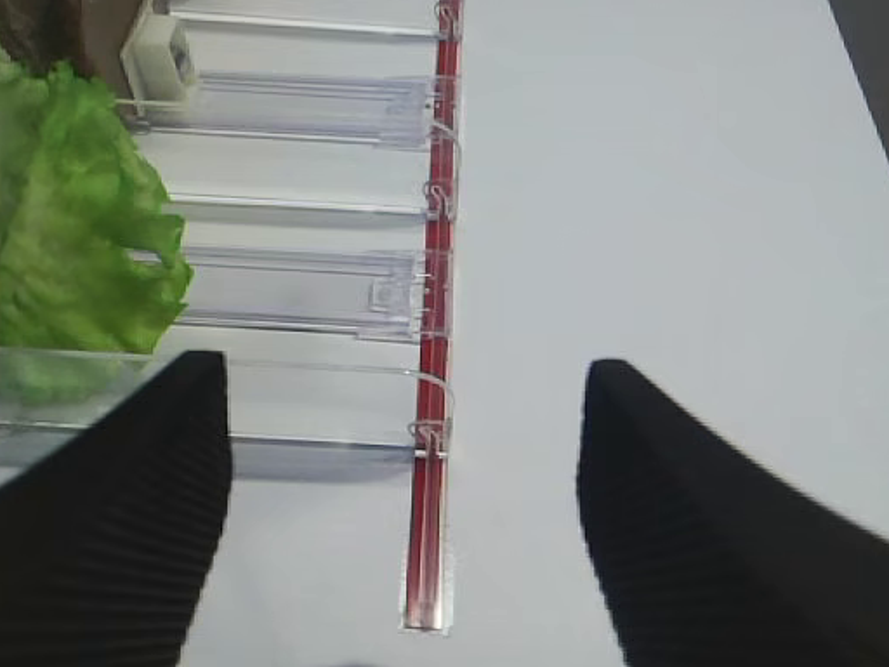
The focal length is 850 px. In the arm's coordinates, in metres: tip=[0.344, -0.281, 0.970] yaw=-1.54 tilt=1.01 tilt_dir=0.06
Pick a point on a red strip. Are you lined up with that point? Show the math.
Red strip: at (429, 485)
Going straight down, the gripper lands at: (435, 639)
Gap right in the picture ≈ 0.000 m
Gap up in the picture ≈ 0.049 m
Picture right, in the arm's axes = (cos(yaw), sin(yaw)) = (cos(-1.54), sin(-1.54)) = (0.031, -1.000)
Picture up, in the arm's axes = (-sin(yaw), cos(yaw)) = (1.000, 0.031)
Move = gap right * picture right + gap up * picture up = 0.000 * (0.031, -1.000) + 0.049 * (1.000, 0.031) = (0.049, 0.002) m
Target = tip + move = (0.344, -0.281) + (0.049, 0.002) = (0.393, -0.279) m
Distance to move = sqrt(0.049^2 + 0.002^2) = 0.049 m
Lined up (within 0.02 m)? 0.049 >= 0.02, so no
